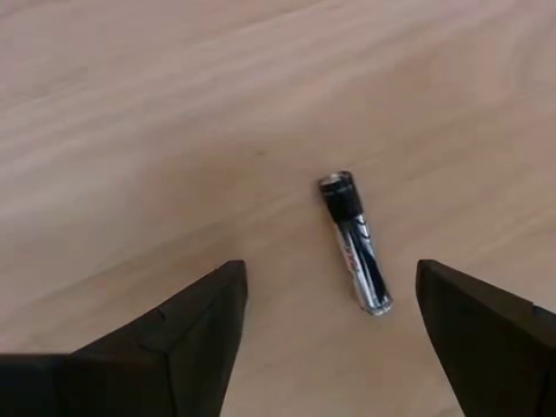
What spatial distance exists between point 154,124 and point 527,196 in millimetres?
116

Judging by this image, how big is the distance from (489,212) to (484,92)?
0.04 meters

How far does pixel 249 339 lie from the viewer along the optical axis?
106 millimetres

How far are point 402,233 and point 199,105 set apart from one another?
68 mm

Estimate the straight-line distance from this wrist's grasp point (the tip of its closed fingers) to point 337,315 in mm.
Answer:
12

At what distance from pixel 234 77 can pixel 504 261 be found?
102 mm

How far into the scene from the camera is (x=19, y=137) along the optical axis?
0.294 feet

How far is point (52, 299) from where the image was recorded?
0.313ft

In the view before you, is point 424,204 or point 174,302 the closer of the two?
point 174,302

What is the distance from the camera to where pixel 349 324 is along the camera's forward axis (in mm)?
112

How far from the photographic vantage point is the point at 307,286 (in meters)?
0.11

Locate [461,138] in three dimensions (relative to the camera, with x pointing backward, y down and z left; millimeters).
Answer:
(-111, -21, -56)

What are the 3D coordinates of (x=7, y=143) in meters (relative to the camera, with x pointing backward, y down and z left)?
(-0.089, -0.015, 0.063)

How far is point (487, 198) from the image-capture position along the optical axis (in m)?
0.12

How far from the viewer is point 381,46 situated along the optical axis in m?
0.10

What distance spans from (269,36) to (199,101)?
2.5 cm

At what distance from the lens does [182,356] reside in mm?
67

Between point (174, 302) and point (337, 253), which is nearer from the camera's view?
point (174, 302)

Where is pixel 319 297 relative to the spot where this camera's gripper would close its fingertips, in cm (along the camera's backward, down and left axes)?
(0.0, 0.6, 0.3)

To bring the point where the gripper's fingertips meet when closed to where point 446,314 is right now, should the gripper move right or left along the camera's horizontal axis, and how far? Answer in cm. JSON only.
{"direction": "right", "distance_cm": 2.5}

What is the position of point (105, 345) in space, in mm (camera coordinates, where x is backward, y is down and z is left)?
(-60, 22, 27)

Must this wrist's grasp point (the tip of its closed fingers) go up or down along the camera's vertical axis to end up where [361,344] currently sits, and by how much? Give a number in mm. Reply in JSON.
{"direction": "down", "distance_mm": 22}

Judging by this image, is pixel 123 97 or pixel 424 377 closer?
pixel 123 97

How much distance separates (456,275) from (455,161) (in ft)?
0.13

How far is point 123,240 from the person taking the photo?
9.7 cm
